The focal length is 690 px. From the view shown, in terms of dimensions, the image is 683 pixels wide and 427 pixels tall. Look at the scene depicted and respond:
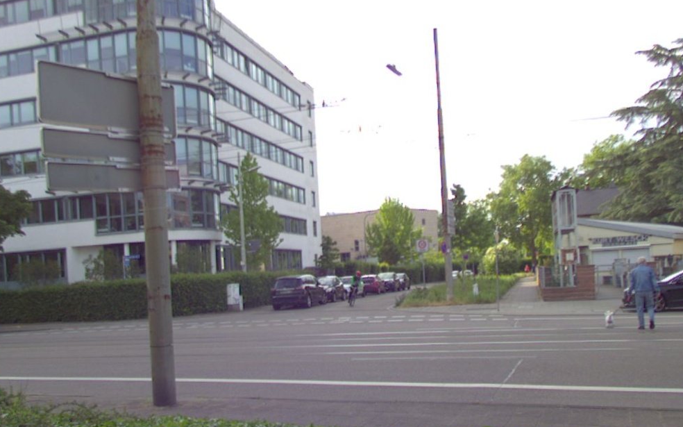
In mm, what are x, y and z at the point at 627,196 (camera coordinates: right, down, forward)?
(30707, -1586, 77190)

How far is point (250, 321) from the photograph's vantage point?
95.9 feet

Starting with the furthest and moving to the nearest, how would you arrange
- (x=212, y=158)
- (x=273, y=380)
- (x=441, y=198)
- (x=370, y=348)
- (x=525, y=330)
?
(x=212, y=158), (x=441, y=198), (x=525, y=330), (x=370, y=348), (x=273, y=380)

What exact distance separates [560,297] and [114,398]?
22213 mm

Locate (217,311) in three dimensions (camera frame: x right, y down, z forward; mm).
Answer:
(-6033, 4607, 33044)

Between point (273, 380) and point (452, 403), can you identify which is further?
point (273, 380)

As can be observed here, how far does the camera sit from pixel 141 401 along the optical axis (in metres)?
9.82

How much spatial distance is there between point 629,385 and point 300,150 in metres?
62.3

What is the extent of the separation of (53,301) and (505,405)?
93.1 feet

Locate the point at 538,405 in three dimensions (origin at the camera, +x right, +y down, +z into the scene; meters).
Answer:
(2.34, 2.23, 8.24)

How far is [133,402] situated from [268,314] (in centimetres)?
2308

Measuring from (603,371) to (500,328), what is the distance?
9.00 m

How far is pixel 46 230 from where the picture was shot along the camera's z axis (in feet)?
138

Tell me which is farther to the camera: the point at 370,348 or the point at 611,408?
the point at 370,348

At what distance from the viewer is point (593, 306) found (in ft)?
87.9

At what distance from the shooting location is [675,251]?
4165 centimetres

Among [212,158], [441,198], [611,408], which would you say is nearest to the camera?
[611,408]

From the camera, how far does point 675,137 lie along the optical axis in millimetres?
74174

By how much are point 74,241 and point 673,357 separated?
121 ft

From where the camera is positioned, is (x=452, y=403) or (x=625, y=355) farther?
(x=625, y=355)

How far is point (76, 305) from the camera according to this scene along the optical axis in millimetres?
31859

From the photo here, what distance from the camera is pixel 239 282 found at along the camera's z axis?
34.7 m

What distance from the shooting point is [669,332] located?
52.7ft
